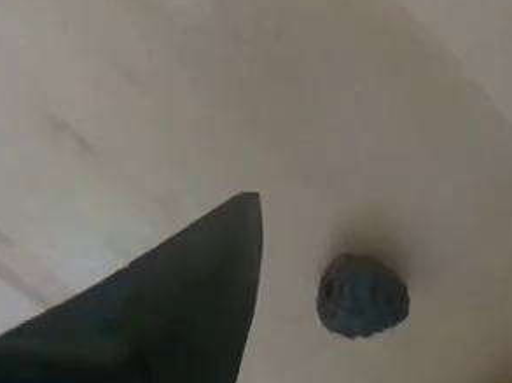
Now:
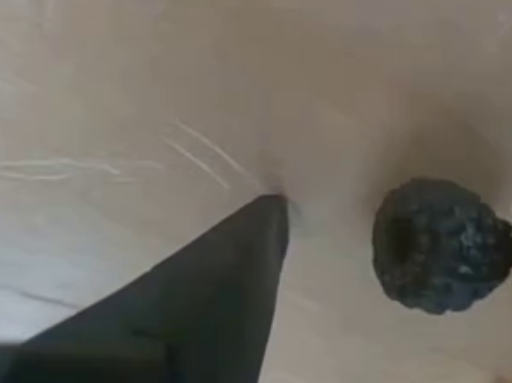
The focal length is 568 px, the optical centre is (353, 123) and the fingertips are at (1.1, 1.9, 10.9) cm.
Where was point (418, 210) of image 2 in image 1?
[343, 271]
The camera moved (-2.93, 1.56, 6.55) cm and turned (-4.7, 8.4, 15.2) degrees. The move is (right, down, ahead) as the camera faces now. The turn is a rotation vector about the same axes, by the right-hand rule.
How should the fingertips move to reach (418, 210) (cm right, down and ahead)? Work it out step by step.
Match in image 1: (343, 271)
Lens distortion: small
With the camera's turn undone = (343, 271) rotated by (4.7, -8.4, -15.2) degrees = (294, 232)
Disparity in x = 294 - 418 = -124 px
Pixels from centre = 294 - 353 = -59 px
Depth = (focal length * move right - pixels from centre * move ahead) / disparity = (568 * (-2.93) - (-59) * 6.55) / (-124) = (-1664.24 - (-386.45)) / (-124) = -1277.79 / (-124) = 10.3 cm
Right of the camera = (x - centre x) * depth / focal length = (418 - 353) * 10.3 / 568 = 1.2 cm
Down from the camera = (y - centre y) * depth / focal length = (210 - 123) * 10.3 / 568 = 1.6 cm
From the fingertips = (right, down, depth) - fingertips = (1.2, 1.6, 10.3) - (1.1, 1.9, 10.9) = (0.1, -0.3, -0.6) cm
Is that point where the fingertips would close? yes
